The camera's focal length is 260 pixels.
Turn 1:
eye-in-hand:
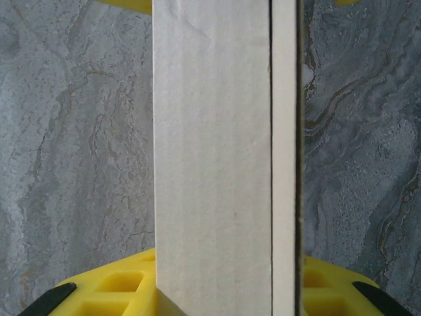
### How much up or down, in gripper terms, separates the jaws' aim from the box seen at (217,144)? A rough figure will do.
up 5 cm

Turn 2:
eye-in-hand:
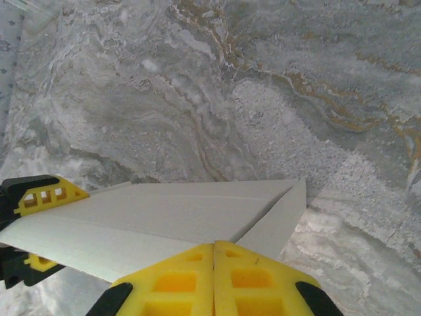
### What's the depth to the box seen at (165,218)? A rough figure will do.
15 cm

